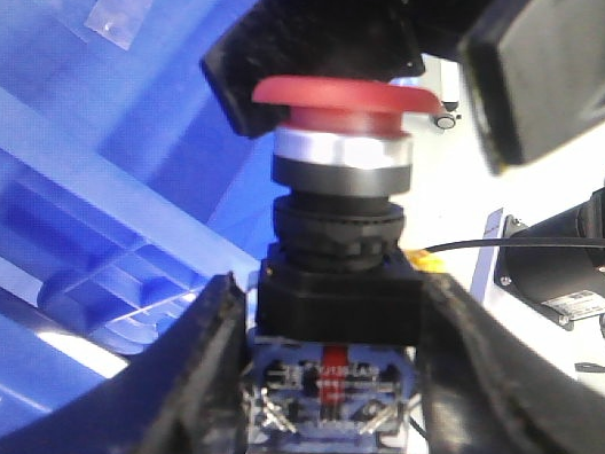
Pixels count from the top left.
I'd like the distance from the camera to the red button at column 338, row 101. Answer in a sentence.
It's roughly 9.5 cm from the lens.
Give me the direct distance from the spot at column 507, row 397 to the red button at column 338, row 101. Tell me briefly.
Roughly 5.2 cm.
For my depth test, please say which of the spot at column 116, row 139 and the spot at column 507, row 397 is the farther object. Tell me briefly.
Looks like the spot at column 116, row 139.
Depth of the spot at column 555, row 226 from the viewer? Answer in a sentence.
The spot at column 555, row 226 sits about 47.9 cm away.
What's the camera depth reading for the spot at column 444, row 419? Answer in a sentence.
Its depth is about 9.8 cm.
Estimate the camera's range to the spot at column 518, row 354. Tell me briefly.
About 8.3 cm from the camera.
